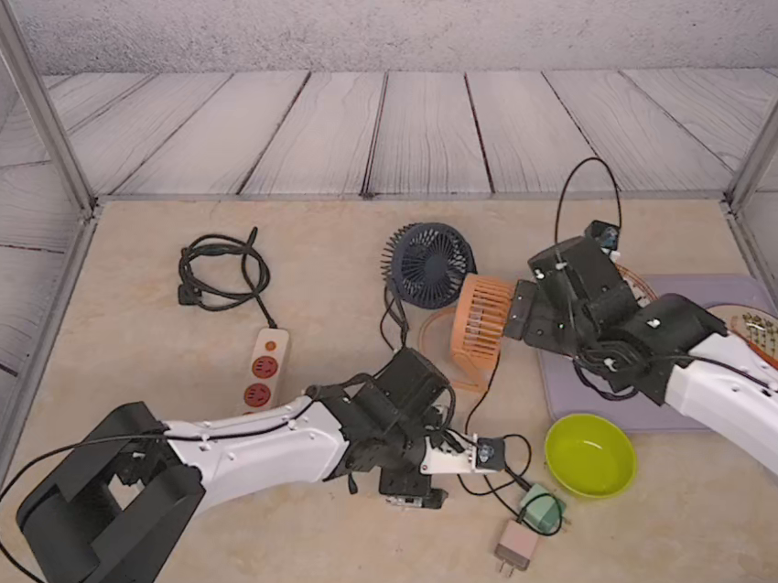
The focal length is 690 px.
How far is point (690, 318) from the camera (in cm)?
56.2
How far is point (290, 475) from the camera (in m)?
0.581
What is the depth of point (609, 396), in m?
0.639
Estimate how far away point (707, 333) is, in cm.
54.8
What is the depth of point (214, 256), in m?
1.143
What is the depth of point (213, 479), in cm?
49.2
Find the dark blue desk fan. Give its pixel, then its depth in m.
(426, 264), 1.019 m
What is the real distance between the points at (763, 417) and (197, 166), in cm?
98.0
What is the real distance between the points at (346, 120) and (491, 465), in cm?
62.6
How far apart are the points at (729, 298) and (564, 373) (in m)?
0.314
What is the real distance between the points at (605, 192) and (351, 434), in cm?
82.9
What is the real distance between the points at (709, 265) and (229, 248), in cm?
78.9
